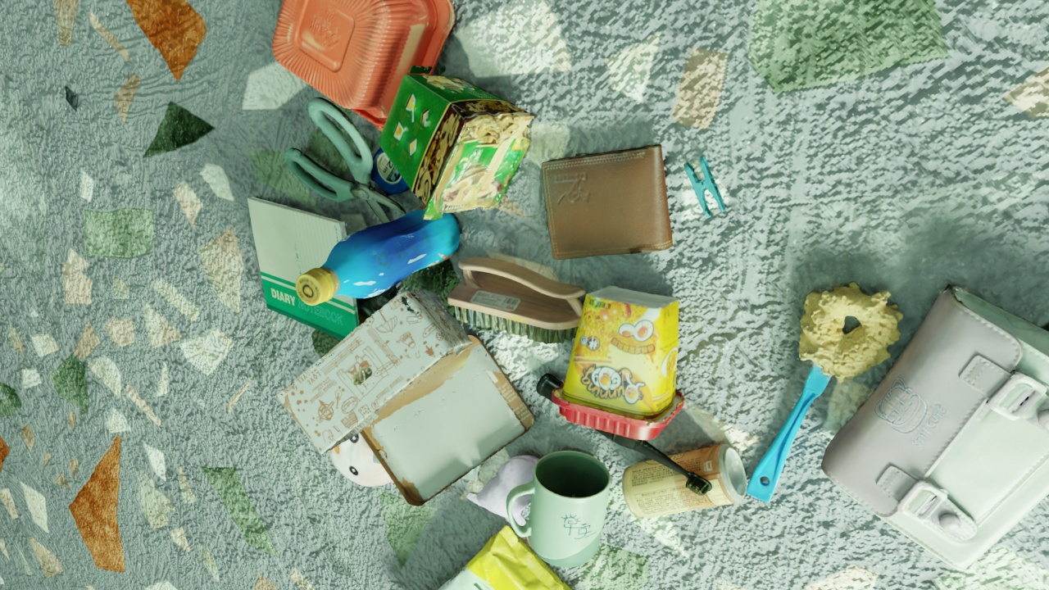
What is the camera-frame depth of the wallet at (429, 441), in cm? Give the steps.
Edge pixels: (383, 463), (483, 406)
Real size across the view ≈ 13.7 cm
Size in pixels = sqrt((483 - 383)^2 + (463 - 406)^2) = 115 px
Focal length ≈ 750 px
Distance = focal length * real size / size in pixels = 750 * 13.7 / 115 = 89.3 cm
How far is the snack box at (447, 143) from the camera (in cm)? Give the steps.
Edge pixels: (386, 120), (511, 179)
Real size across the view ≈ 13.7 cm
Size in pixels = sqrt((511 - 386)^2 + (179 - 120)^2) = 138 px
Distance = focal length * real size / size in pixels = 750 * 13.7 / 138 = 74.5 cm
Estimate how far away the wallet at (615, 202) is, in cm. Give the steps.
Edge pixels: (545, 212), (667, 196)
Real size across the view ≈ 11.9 cm
Size in pixels = sqrt((667 - 545)^2 + (212 - 196)^2) = 123 px
Distance = focal length * real size / size in pixels = 750 * 11.9 / 123 = 72.6 cm
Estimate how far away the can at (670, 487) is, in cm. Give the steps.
Edge pixels: (623, 493), (744, 469)
Real size across the view ≈ 12.8 cm
Size in pixels = sqrt((744 - 623)^2 + (493 - 469)^2) = 123 px
Distance = focal length * real size / size in pixels = 750 * 12.8 / 123 = 78.0 cm
